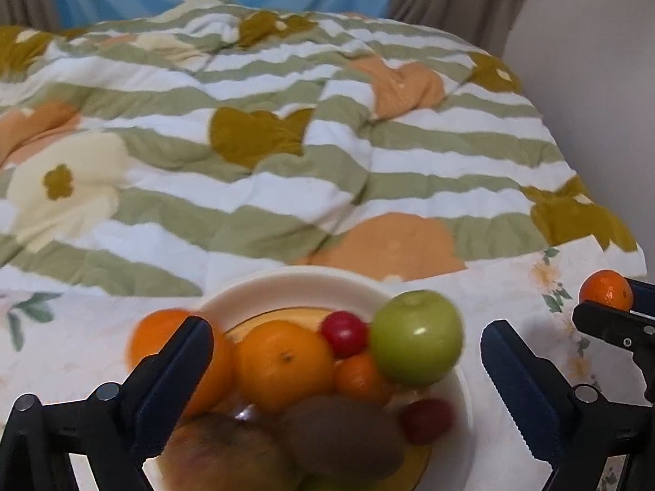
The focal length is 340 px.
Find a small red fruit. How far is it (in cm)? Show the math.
Pixel: (346, 332)
Endpoints: (332, 312), (359, 353)
Apparent span = sqrt((359 - 332)**2 + (353 - 312)**2) = 49 px
Actual span ~ 3.0 cm
Distance = focal length * actual span / apparent span = 340 * 3.0 / 49 = 20.8 cm
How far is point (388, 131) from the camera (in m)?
0.661
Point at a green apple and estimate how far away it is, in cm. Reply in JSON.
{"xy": [417, 335], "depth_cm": 16.4}
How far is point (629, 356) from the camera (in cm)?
23.6
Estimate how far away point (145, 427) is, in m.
0.061
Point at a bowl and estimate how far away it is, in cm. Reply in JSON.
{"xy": [284, 288], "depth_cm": 22.0}
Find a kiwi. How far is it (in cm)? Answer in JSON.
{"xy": [343, 440], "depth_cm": 12.9}
